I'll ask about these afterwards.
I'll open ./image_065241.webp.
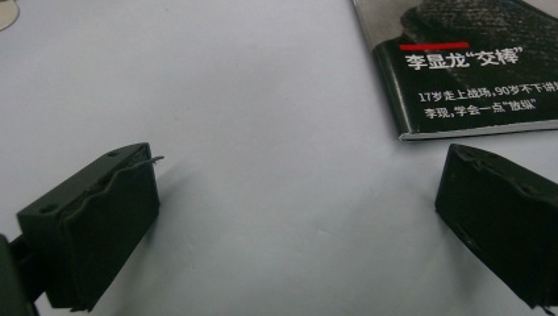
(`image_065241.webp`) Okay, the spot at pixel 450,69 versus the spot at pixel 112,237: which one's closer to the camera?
spot at pixel 112,237
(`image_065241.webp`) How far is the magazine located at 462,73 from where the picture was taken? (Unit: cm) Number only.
11.4
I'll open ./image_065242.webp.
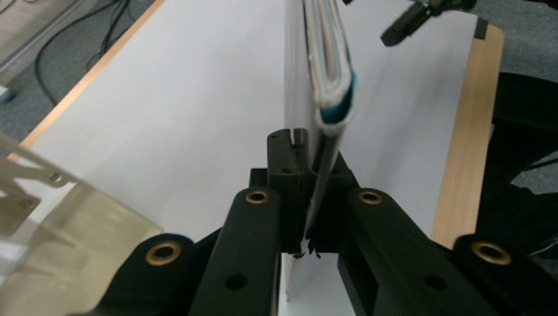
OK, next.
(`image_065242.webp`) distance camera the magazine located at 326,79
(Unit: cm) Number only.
5.2
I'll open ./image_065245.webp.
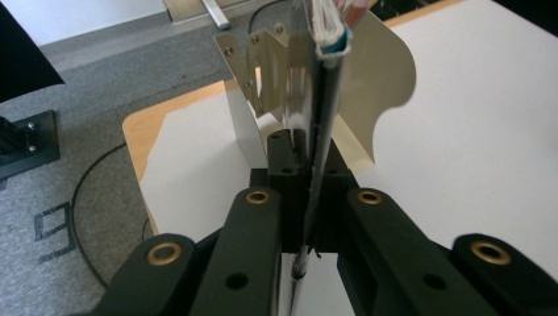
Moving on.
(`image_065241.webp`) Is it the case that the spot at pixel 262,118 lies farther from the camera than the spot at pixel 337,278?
yes
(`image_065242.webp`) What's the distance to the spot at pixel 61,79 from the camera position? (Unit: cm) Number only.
133.5
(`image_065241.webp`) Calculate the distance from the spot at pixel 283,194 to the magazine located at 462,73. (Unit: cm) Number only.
8.8
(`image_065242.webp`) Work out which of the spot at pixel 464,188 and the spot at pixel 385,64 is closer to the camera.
spot at pixel 464,188
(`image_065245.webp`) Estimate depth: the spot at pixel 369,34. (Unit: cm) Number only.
31.0
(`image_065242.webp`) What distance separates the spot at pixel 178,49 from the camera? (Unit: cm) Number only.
44.9
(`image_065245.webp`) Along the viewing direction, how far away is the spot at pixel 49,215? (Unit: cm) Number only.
104.4
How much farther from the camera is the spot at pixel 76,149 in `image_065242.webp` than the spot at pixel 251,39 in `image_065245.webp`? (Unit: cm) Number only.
7.1
